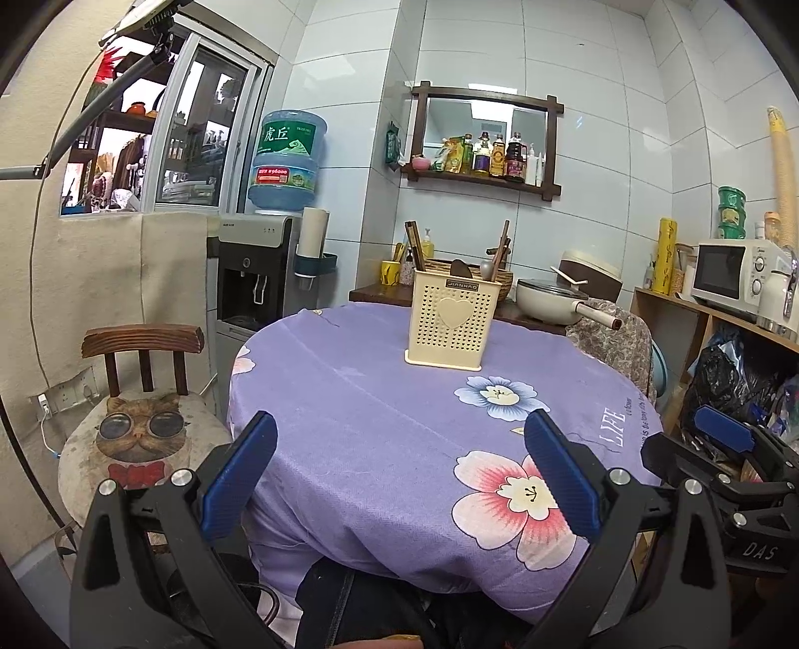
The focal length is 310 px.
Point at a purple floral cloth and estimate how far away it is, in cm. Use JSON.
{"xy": [400, 470], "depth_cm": 25.8}
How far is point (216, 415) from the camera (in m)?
1.143
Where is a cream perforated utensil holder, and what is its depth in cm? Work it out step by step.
Location: (450, 309)
Endpoints: (411, 317), (489, 326)
Apparent span = sqrt((489 - 411)^2 + (326 - 317)^2) = 79 px
Physical span: about 13.1 cm
Distance from the camera = focal length * physical span / apparent span = 310 * 13.1 / 79 = 51.4 cm
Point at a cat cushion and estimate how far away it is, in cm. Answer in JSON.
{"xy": [151, 429], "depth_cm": 34.4}
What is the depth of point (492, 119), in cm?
124.9
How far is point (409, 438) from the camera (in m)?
0.309
